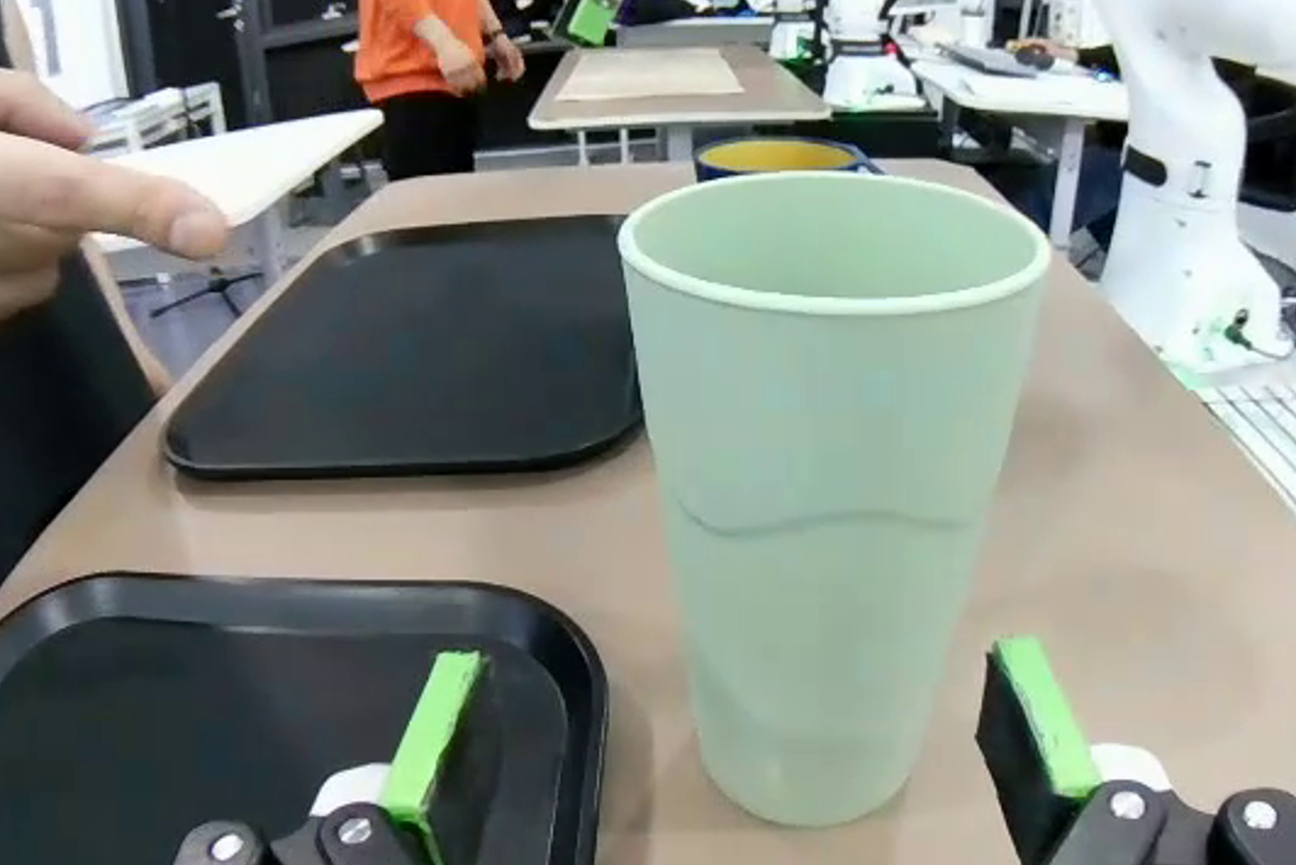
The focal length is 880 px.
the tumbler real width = 72 mm
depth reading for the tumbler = 159 mm
